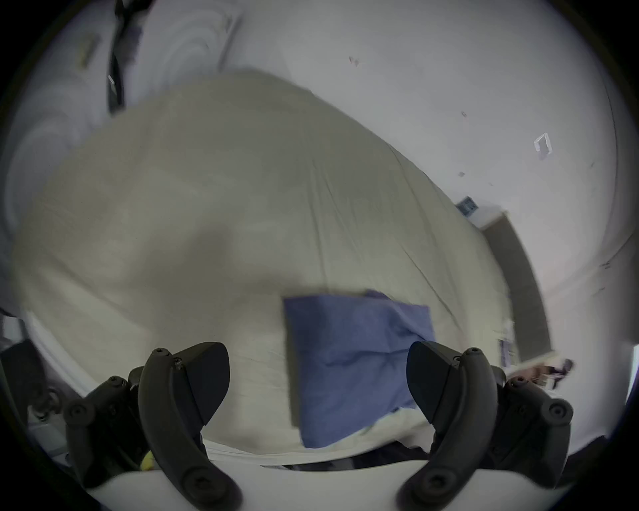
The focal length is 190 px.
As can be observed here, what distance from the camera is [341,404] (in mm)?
177

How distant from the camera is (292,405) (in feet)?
0.53

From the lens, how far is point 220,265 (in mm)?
193

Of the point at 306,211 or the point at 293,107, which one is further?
the point at 293,107

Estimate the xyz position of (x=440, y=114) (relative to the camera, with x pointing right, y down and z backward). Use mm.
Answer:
(674, -791, -713)

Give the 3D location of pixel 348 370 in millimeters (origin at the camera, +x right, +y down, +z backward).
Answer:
(35, 138, -201)

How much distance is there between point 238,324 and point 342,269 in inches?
6.53

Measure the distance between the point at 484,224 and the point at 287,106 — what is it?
1.76m

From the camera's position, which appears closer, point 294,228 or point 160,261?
point 160,261

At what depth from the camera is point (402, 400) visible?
21.4 centimetres

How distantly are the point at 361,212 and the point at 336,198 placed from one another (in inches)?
2.35

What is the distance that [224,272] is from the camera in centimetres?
19.2

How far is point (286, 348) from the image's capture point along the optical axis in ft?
0.62

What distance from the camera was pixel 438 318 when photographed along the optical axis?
1.181 feet

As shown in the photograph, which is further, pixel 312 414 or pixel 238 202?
pixel 238 202

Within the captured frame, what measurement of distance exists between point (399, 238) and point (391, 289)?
0.14 metres

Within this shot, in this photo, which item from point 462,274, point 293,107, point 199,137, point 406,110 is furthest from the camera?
point 406,110

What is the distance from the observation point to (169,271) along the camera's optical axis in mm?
159

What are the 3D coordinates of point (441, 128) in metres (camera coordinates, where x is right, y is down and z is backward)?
(0.704, -0.738, -0.781)

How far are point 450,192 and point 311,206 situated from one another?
1332mm

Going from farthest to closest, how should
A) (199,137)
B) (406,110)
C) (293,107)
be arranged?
(406,110)
(293,107)
(199,137)

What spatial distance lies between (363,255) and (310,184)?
15.9cm

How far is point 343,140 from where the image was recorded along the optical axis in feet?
1.69
